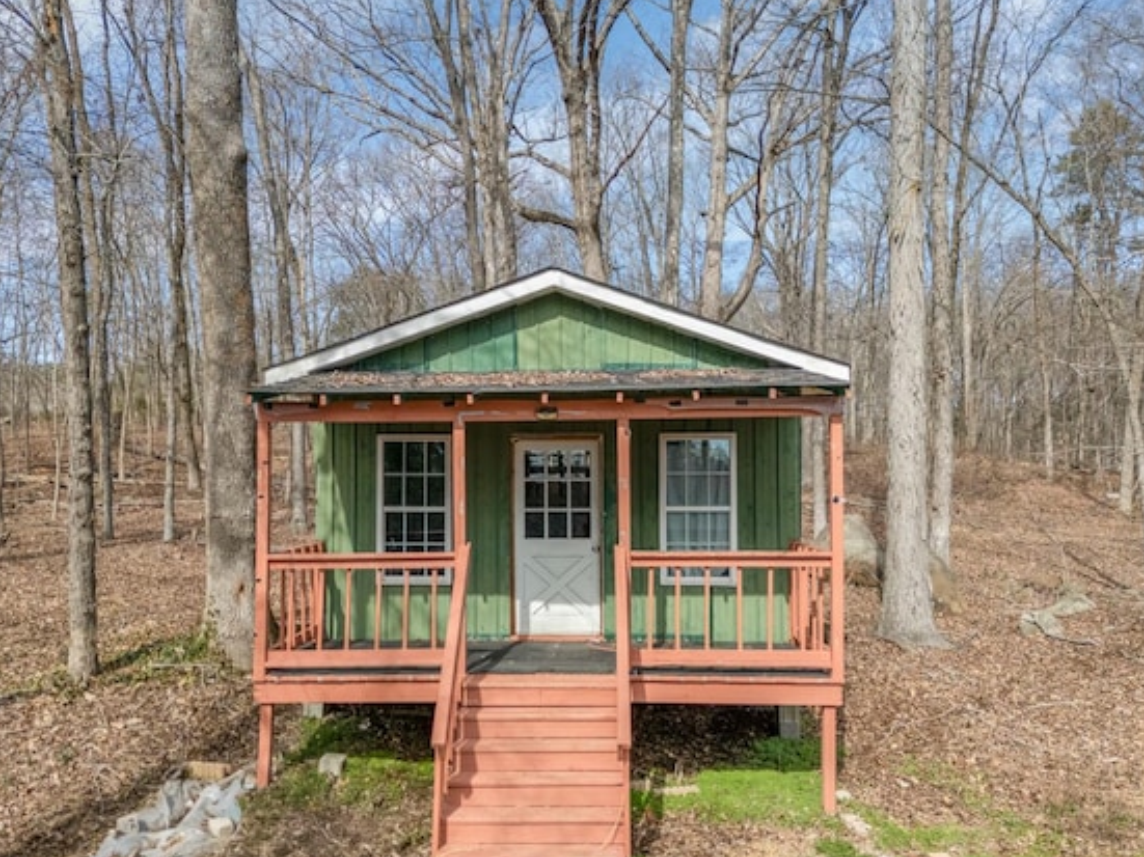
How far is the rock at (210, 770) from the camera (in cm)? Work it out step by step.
Endpoints: (182, 768), (232, 772)
True span ≈ 40.8 cm
Span in the image = √((232 - 182)² + (772 - 768)²) = 50 px
Focal length ≈ 790 px
Distance = focal length × true span / span in the image = 790 × 40.8 / 50 = 644.6 cm
